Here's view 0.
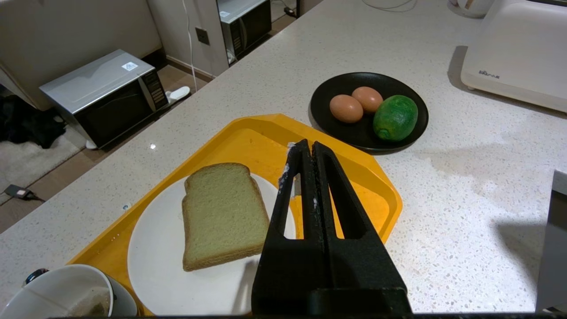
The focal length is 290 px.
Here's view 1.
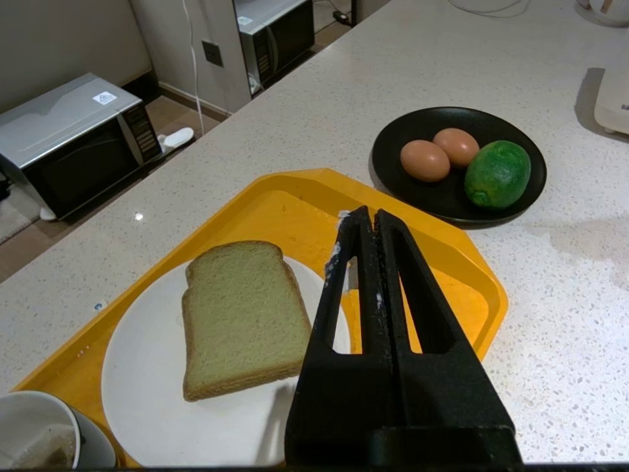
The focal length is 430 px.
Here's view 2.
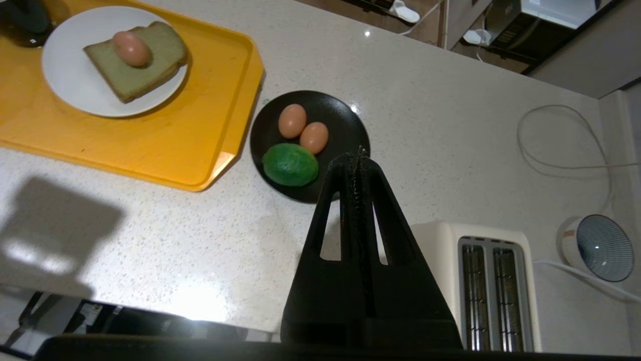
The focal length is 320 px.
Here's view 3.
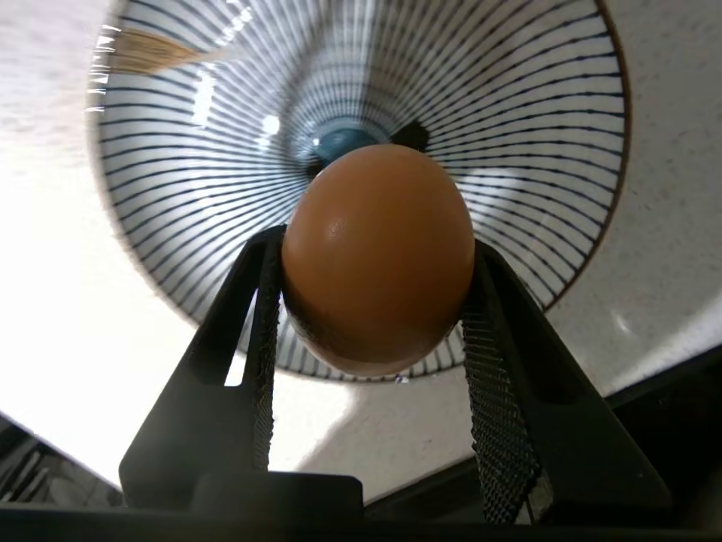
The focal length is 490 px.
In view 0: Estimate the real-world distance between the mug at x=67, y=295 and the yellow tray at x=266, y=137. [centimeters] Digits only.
31.8

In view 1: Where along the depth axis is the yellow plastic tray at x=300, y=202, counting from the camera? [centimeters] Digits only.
47.4

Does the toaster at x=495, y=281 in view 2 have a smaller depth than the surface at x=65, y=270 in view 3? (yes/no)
no

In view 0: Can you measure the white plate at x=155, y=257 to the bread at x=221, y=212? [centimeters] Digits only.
9.1

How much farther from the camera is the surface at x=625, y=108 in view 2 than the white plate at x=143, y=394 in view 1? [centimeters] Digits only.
36.4

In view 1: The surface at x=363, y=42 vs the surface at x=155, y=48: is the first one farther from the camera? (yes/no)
no

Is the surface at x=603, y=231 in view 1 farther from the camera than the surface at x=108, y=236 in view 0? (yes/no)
yes

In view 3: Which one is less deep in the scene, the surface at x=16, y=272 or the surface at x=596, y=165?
surface at x=596, y=165

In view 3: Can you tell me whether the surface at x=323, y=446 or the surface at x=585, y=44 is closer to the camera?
surface at x=585, y=44

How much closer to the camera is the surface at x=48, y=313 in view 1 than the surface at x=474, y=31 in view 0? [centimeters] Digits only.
28.3

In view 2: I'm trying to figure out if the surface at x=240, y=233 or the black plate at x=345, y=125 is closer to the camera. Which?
surface at x=240, y=233

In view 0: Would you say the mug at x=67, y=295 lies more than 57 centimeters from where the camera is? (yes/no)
no

